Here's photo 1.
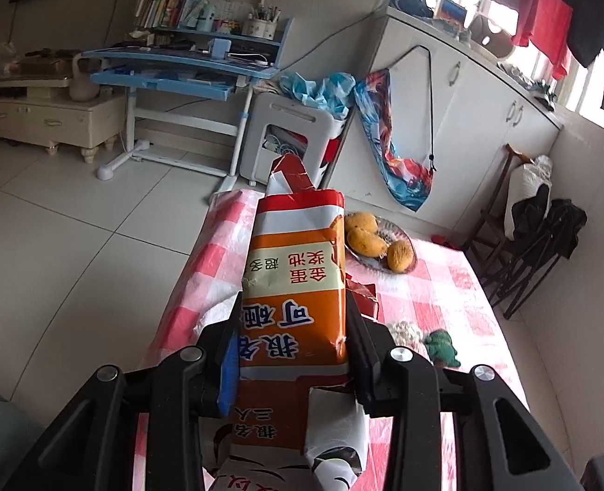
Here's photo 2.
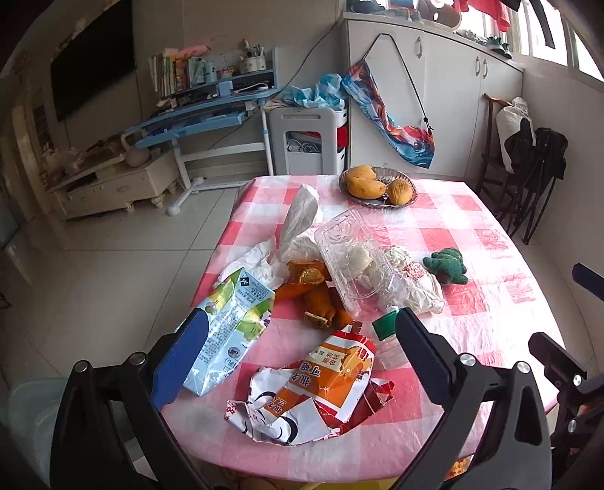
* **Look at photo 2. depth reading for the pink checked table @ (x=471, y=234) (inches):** 12.5
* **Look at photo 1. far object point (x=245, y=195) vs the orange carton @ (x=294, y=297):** point (x=245, y=195)
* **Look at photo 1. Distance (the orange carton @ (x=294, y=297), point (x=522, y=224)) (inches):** 52.6
